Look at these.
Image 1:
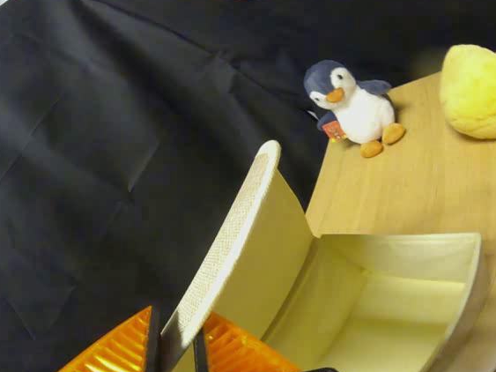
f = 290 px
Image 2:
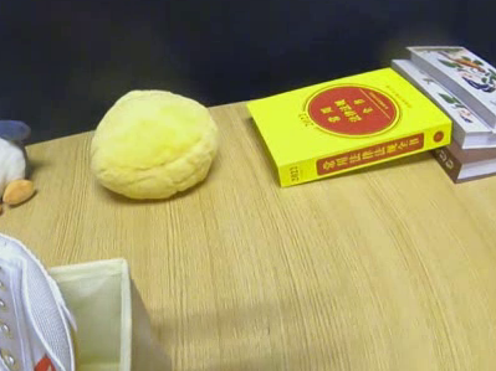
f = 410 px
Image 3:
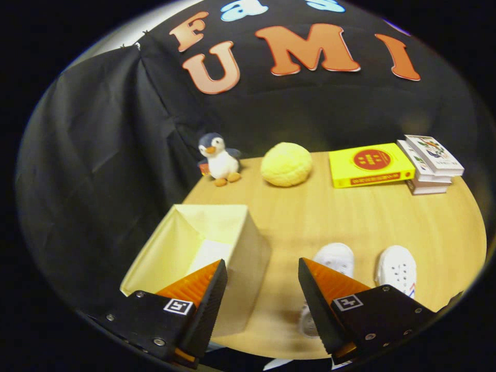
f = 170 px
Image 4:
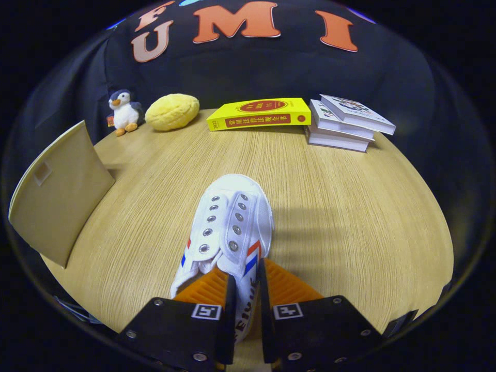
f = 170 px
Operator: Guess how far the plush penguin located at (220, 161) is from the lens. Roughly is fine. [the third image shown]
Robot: The image puts the plush penguin located at (220, 161) at a depth of 24 inches.
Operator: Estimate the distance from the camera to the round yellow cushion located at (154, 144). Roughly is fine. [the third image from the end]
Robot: Relative to the camera, the round yellow cushion located at (154, 144) sits at a depth of 18 inches.
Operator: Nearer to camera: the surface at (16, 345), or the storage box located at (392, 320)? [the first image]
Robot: From the camera's viewpoint, the closer of the surface at (16, 345) and the storage box located at (392, 320) is the storage box located at (392, 320).
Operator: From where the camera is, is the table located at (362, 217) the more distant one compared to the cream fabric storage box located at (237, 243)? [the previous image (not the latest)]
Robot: Yes
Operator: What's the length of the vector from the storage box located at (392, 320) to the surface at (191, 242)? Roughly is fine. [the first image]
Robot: The direct distance between the storage box located at (392, 320) and the surface at (191, 242) works out to 28 inches.
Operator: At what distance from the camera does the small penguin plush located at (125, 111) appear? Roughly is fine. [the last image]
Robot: The small penguin plush located at (125, 111) appears at a camera distance of 18 inches.
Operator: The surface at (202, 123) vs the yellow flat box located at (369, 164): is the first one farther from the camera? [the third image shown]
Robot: Yes
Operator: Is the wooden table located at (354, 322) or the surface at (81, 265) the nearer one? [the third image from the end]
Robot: Of the wooden table located at (354, 322) and the surface at (81, 265), the one in front from the camera's view is the surface at (81, 265).
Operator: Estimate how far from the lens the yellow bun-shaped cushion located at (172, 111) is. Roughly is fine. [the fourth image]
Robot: The distance from the camera to the yellow bun-shaped cushion located at (172, 111) is 16 inches.
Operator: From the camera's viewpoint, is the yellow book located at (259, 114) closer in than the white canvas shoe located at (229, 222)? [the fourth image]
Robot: No
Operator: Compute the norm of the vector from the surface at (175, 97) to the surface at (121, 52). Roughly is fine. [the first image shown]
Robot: Between the surface at (175, 97) and the surface at (121, 52), the distance is 10 inches.
